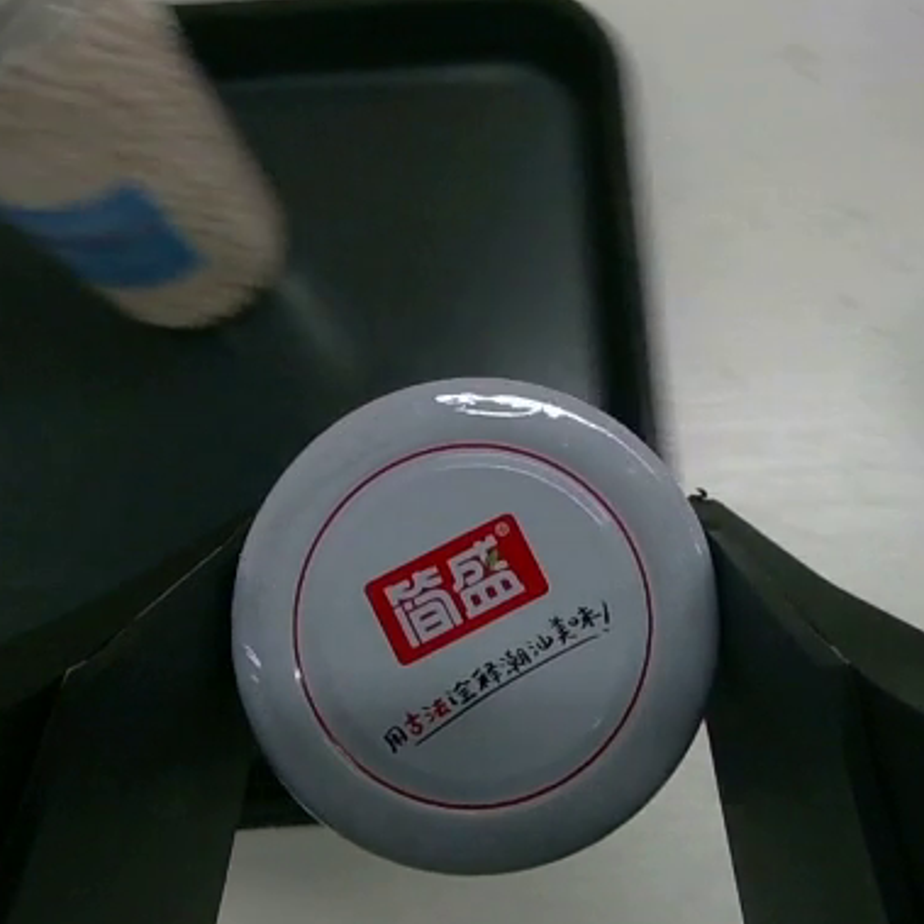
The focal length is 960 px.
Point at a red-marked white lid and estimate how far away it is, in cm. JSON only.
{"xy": [474, 603], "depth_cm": 10.9}
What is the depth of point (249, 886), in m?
0.259
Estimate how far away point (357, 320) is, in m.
0.296
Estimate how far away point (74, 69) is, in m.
0.176
